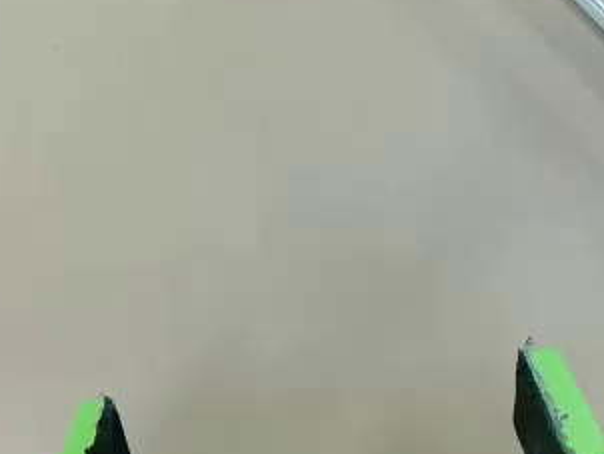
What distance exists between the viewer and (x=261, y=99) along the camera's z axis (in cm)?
25.3

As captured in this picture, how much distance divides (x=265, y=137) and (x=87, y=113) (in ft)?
0.228

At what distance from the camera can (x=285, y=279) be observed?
250mm

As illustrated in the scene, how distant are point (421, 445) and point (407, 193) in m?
0.087

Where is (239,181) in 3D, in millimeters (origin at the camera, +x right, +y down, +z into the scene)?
(-22, -16, 253)

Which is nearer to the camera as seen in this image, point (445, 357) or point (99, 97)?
point (445, 357)

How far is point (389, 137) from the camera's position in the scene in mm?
247

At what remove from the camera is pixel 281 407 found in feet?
0.814

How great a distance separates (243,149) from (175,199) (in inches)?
1.20

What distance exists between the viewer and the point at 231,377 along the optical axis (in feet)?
0.824

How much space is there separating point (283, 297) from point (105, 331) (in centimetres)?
6.8

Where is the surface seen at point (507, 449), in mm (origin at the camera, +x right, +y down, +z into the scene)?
(71, 77, 237)

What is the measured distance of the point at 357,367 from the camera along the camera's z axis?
24.5 cm

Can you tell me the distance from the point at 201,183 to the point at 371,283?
0.069 metres

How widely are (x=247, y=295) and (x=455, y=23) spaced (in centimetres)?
12.0

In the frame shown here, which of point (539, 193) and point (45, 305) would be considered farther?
point (45, 305)

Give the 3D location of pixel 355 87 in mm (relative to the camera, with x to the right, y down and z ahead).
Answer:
(19, -49, 249)

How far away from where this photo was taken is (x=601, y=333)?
0.234 meters

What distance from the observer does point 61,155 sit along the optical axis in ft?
0.862

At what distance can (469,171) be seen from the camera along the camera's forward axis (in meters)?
0.243
